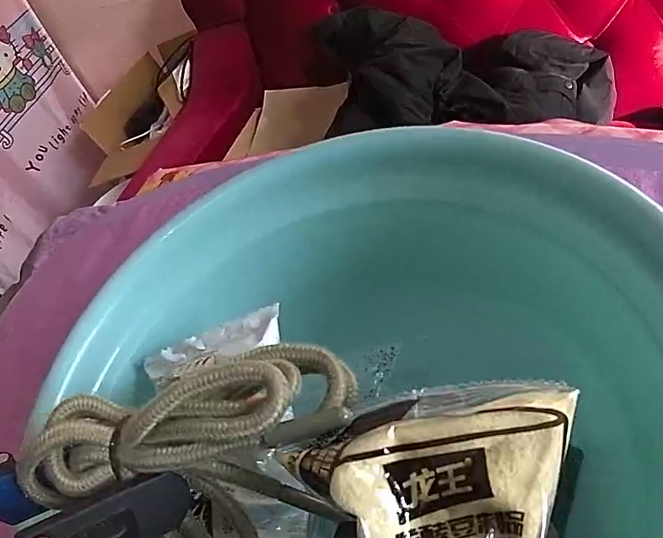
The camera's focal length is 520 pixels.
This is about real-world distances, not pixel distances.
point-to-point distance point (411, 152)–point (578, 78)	697mm
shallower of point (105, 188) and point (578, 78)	Point (578, 78)
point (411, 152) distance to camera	206mm
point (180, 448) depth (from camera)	128mm
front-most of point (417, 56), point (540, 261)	Point (540, 261)
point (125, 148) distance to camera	1149mm
